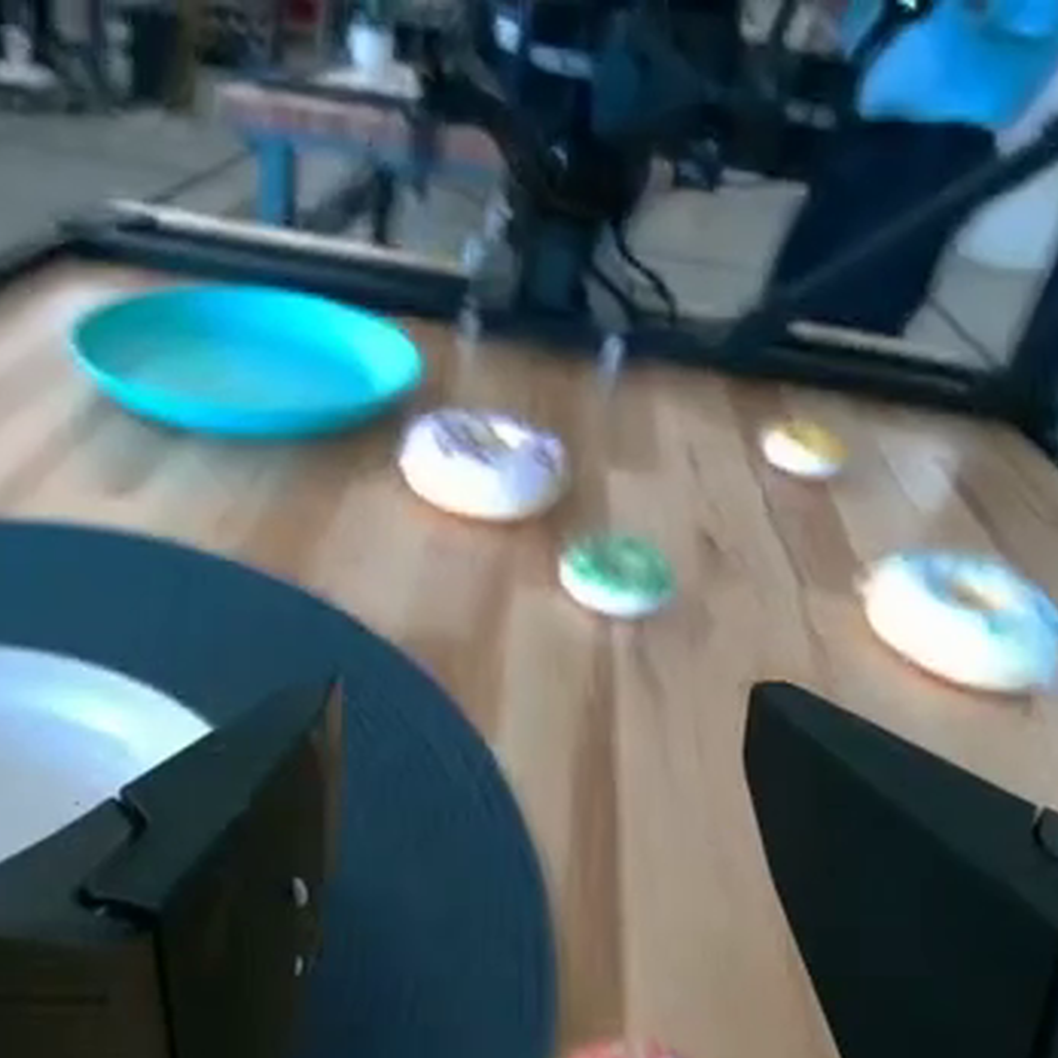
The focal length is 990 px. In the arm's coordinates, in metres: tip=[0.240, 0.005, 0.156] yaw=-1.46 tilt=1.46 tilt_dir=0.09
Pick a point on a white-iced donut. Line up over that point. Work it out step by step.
White-iced donut: pixel (952, 608)
Spot straight below the gripper: below the picture
Error right in the picture ≈ 0.221 m
Error up in the picture ≈ 0.291 m
Picture right, in the arm's axes = (cos(yaw), sin(yaw)) = (cos(-1.46), sin(-1.46)) = (0.111, -0.994)
Picture up, in the arm's axes = (-sin(yaw), cos(yaw)) = (0.994, 0.111)
Move = error right × picture right + error up × picture up = 0.221 × (0.111, -0.994) + 0.291 × (0.994, 0.111) = (0.314, -0.187) m
Goal = tip + move = (0.240, 0.005) + (0.314, -0.187) = (0.554, -0.182) m
Length of the move = √(0.314² + (-0.187)²) = 0.365 m
Lined up already (within 0.02 m)? 0.365 ≥ 0.02, so no
